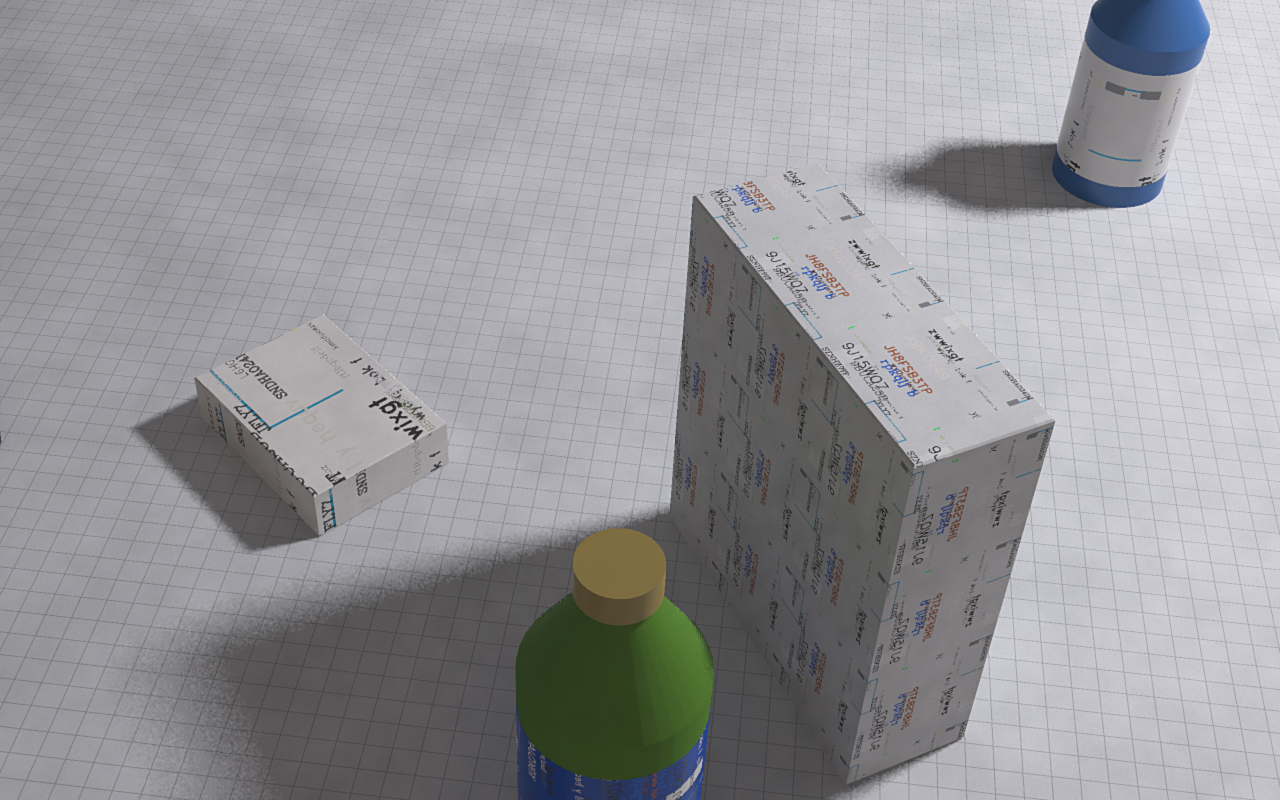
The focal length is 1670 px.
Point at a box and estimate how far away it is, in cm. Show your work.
Pixel: (322, 423)
Edge pixels: (263, 478), (378, 363)
Size in pixels = sqrt((378 - 263)^2 + (478 - 363)^2) = 163 px
Real size ≈ 8.0 cm
Depth = focal length * real size / size in pixels = 1670 * 8.0 / 163 = 82.0 cm
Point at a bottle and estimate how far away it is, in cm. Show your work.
Pixel: (613, 683)
Edge pixels: (516, 664), (713, 664)
Size in pixels = 713 - 516 = 197 px
Real size ≈ 6.7 cm
Depth = focal length * real size / size in pixels = 1670 * 6.7 / 197 = 56.8 cm
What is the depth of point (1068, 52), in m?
1.106
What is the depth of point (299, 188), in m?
0.966
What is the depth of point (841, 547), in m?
0.625
